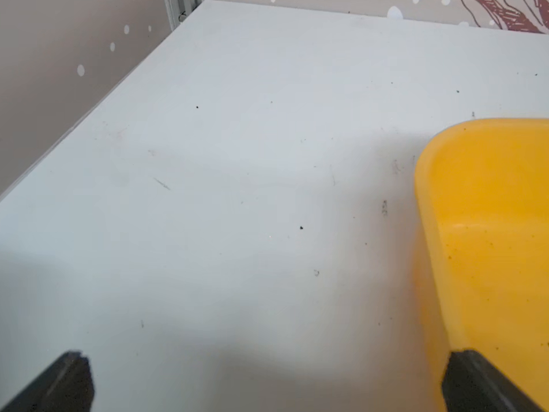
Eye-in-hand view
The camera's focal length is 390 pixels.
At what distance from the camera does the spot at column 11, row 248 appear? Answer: ~23.1 centimetres
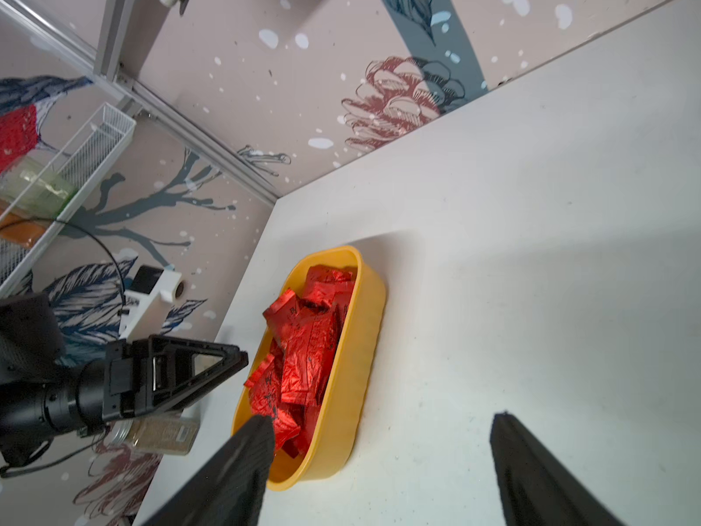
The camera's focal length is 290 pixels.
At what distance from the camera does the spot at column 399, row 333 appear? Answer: ~33.6 centimetres
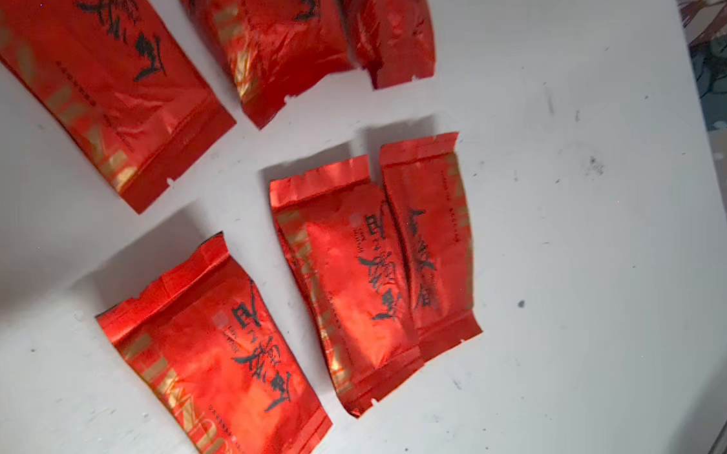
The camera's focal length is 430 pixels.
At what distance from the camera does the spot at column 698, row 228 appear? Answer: ~46.1 centimetres
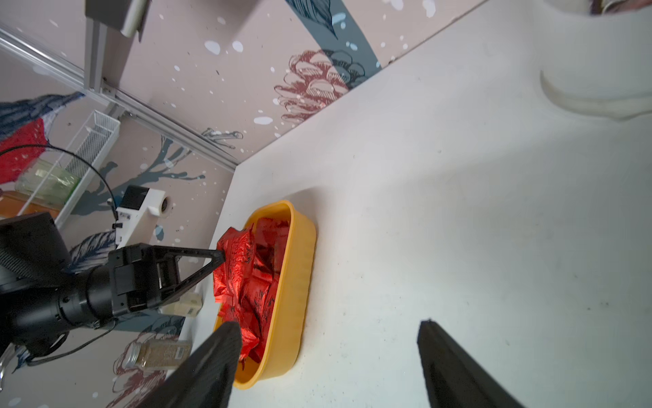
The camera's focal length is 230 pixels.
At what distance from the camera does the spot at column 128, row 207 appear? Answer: ~27.7 centimetres
